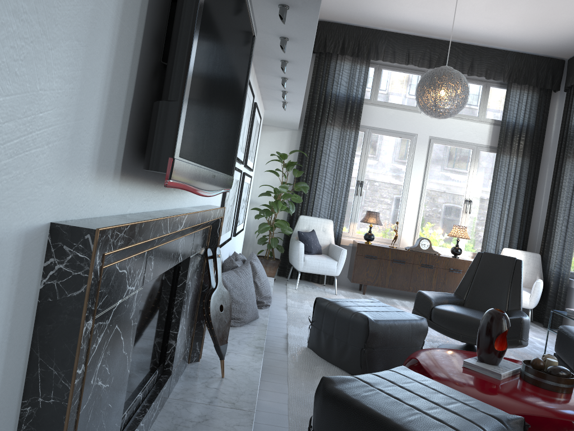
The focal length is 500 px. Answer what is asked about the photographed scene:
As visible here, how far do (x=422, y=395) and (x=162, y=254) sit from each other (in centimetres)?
110

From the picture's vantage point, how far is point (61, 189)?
2.71 ft

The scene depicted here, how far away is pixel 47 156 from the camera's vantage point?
0.76 m

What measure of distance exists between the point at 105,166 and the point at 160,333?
1.02 meters

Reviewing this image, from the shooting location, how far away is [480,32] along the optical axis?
232 inches

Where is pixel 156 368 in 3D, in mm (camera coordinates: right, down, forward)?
(-494, 652, 1876)

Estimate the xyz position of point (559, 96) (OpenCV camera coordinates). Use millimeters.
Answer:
(3536, -1279, 6440)

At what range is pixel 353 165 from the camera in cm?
645

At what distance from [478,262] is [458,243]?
1.81 m

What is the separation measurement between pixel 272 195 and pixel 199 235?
14.2 ft

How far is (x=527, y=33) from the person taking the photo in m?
5.72

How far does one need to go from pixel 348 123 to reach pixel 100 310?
5.57 m

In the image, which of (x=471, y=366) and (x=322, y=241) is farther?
(x=322, y=241)

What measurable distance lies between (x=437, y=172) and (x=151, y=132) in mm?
5817

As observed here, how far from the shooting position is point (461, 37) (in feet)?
20.2

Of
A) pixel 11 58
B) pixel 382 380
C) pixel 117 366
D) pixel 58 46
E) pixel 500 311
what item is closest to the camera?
pixel 11 58

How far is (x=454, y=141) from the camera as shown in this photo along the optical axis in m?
6.44

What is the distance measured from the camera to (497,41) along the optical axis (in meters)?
6.10

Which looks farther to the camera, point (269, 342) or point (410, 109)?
point (410, 109)

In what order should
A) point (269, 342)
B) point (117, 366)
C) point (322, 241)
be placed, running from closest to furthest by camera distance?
point (117, 366) → point (269, 342) → point (322, 241)

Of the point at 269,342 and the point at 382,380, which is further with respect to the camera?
the point at 269,342

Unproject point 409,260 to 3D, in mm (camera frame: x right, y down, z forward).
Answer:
(1464, 771, 5938)

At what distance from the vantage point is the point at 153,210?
1.43 metres
